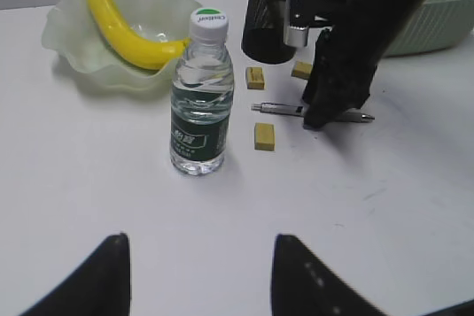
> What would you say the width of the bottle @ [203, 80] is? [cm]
5.5 centimeters.
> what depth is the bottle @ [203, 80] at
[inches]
14.6 inches.
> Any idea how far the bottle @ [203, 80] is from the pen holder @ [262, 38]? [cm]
24.3 centimeters.
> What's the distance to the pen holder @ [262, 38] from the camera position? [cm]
58.0 centimeters.
